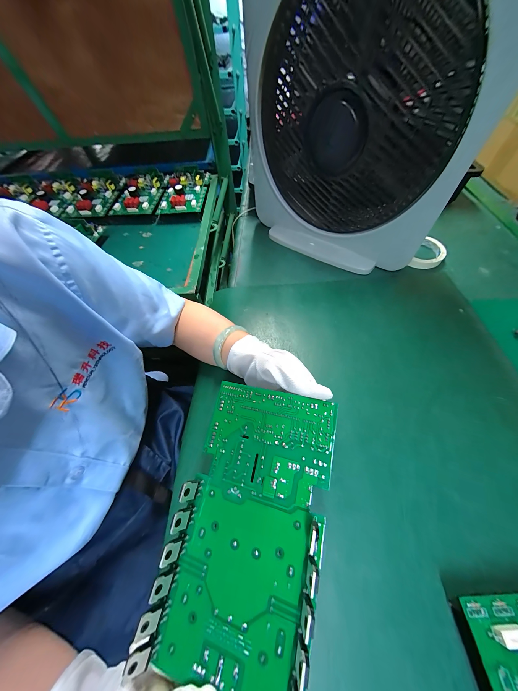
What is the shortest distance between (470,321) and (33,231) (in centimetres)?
61.2

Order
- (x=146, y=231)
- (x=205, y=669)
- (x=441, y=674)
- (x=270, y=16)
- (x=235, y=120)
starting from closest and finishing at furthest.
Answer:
(x=205, y=669)
(x=441, y=674)
(x=270, y=16)
(x=146, y=231)
(x=235, y=120)

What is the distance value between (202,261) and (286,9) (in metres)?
0.369

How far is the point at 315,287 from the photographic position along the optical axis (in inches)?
17.72

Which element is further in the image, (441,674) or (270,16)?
(270,16)

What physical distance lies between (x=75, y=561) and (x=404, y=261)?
708 millimetres

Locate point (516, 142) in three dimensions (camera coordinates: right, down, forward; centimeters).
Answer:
(65.2, -51.5, 55.9)

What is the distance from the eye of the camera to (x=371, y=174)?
34.9cm

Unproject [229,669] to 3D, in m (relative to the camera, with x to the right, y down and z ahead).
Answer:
(-0.022, 0.242, 0.165)

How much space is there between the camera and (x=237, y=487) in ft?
0.685

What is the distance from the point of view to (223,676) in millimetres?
164

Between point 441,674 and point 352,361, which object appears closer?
point 441,674

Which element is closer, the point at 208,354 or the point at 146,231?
the point at 208,354

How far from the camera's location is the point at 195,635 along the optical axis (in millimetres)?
176

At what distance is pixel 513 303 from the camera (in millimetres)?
414

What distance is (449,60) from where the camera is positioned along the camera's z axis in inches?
9.54

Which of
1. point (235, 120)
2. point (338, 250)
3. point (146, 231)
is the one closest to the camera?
point (338, 250)

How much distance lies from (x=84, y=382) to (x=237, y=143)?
54.47 inches

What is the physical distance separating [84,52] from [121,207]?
277mm

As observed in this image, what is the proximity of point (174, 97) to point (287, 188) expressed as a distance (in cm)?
39.5

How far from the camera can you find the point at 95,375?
0.248 m

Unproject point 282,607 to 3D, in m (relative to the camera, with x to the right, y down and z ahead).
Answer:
(0.018, 0.203, 0.171)

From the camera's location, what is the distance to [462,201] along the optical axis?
0.592m
